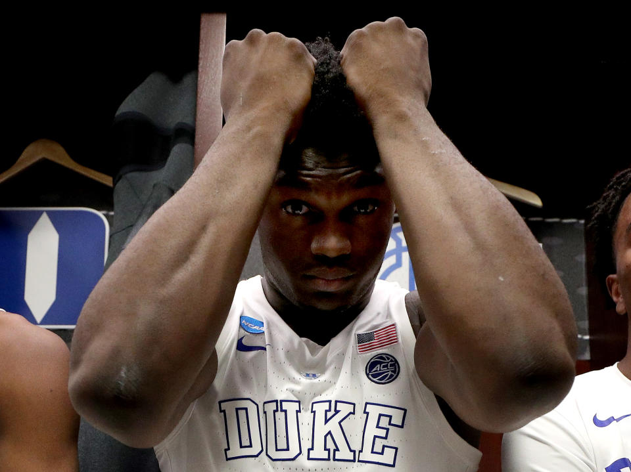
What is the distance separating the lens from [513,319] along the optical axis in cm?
72

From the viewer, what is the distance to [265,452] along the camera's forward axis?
94 centimetres

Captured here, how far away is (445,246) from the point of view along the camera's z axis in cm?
77

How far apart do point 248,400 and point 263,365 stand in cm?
6

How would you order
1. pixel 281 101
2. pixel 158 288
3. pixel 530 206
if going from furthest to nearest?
pixel 530 206
pixel 281 101
pixel 158 288

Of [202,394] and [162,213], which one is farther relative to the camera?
[202,394]

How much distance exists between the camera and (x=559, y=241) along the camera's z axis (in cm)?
200

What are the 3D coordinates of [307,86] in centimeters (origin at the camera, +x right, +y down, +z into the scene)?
(-1, -21, 93)

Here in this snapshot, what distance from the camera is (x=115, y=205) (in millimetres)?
1598

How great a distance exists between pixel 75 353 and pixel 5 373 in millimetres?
442

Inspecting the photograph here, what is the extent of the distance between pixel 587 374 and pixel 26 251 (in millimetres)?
1584

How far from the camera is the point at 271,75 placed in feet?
3.04

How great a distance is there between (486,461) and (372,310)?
0.74 metres

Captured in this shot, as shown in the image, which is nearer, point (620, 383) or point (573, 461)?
point (573, 461)

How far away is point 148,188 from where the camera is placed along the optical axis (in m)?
1.60

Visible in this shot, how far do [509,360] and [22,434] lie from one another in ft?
2.67

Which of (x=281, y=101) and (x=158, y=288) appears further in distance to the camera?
(x=281, y=101)

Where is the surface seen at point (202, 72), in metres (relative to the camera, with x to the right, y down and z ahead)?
(-0.27, -0.39, 1.56)

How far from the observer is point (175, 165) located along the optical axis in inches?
62.5

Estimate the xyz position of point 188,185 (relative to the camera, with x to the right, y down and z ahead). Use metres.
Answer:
(-0.17, -0.07, 0.85)

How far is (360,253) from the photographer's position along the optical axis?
947mm

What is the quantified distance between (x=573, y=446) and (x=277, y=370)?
0.50 metres

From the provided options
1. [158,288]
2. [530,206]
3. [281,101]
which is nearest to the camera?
[158,288]
